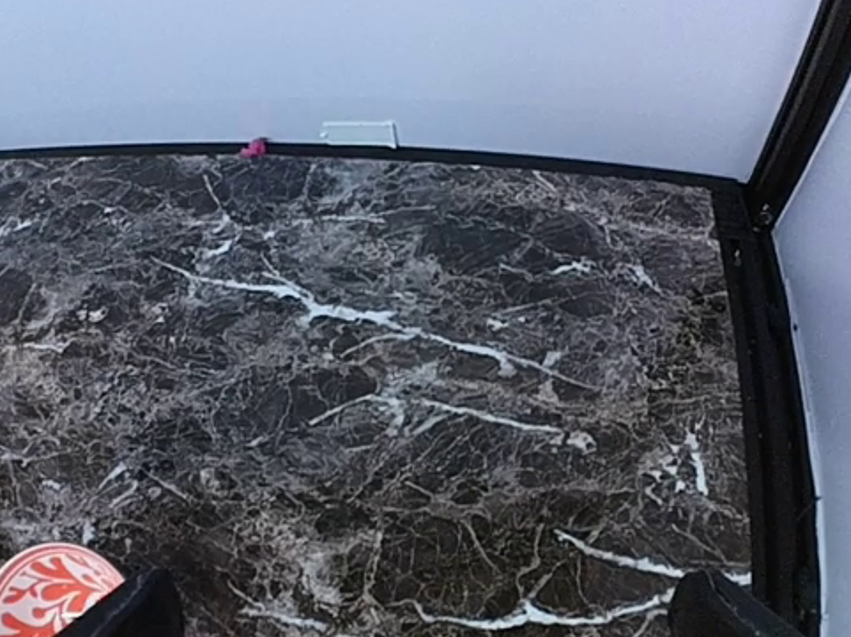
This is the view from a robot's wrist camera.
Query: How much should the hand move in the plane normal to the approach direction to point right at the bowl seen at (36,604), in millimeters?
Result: 203 mm to the left; 159 mm down
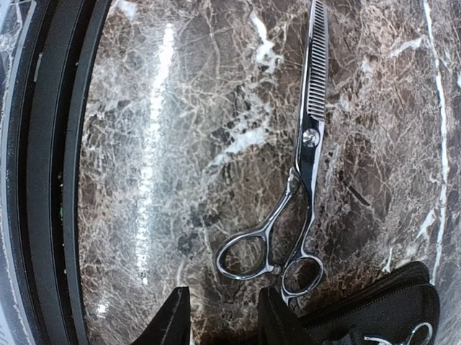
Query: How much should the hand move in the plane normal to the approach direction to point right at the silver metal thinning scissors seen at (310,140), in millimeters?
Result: 39 mm to the right; 54 mm up
